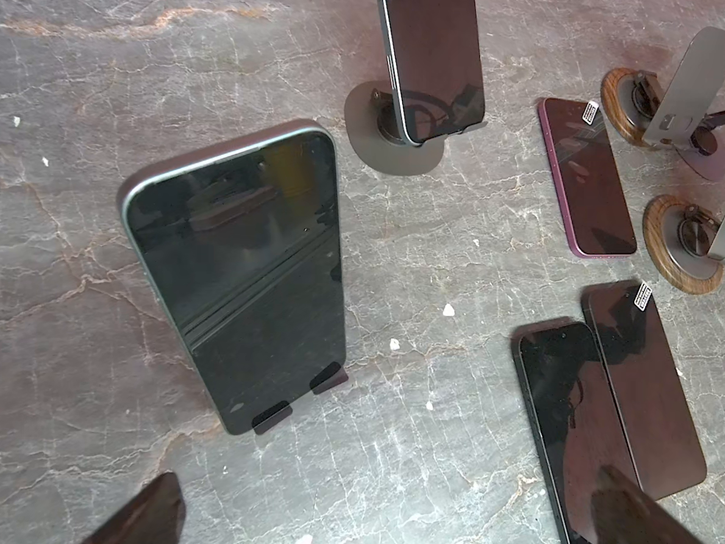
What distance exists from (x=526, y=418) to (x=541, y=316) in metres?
0.073

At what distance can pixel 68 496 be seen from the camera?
0.695ft

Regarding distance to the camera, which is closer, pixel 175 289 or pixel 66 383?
pixel 175 289

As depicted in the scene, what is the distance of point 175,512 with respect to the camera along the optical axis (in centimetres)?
9.6

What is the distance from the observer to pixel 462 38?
25.7cm

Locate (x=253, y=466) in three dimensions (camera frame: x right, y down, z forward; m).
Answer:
(-0.059, 0.100, 0.236)

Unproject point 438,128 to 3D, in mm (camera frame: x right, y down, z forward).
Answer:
(50, -88, 264)

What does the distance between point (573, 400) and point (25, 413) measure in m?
0.328

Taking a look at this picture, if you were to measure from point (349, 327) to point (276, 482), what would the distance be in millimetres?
92

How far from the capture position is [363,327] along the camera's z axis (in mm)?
274

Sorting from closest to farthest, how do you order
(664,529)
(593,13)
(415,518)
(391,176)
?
(664,529) → (415,518) → (391,176) → (593,13)

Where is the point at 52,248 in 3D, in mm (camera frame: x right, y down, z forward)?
(-171, -13, 239)

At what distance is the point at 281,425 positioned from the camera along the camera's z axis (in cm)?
24.6

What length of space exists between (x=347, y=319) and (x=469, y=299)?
94 mm

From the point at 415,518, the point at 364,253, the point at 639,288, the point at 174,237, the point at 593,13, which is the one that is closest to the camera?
the point at 174,237

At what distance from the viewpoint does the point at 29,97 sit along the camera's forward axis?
0.259 m

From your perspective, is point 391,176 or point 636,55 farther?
point 636,55

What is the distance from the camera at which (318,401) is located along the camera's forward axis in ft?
0.835

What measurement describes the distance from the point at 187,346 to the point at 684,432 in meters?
0.364

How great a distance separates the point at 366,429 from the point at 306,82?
0.783 ft

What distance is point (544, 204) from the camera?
34.7 centimetres

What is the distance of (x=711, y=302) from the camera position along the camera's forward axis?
0.372m

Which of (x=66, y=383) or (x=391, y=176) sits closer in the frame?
(x=66, y=383)
